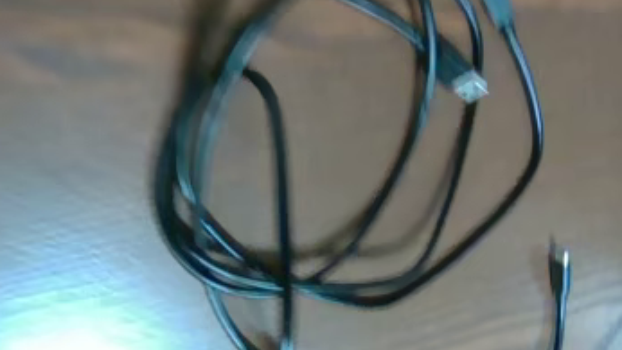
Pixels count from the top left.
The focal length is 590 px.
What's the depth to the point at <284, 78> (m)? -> 0.245 m
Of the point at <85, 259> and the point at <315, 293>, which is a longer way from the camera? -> the point at <315, 293>
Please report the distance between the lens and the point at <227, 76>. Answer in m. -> 0.234 m
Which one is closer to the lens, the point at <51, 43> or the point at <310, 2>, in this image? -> the point at <51, 43>
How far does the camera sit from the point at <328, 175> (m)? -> 0.260 m
